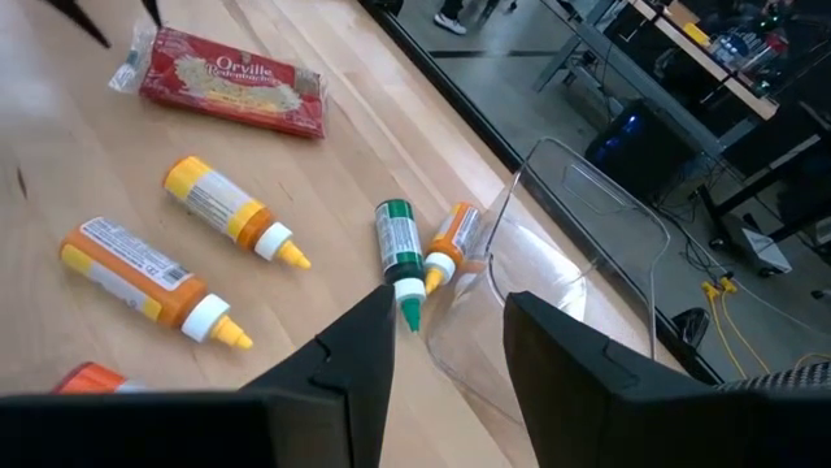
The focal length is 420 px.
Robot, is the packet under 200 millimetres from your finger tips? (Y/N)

N

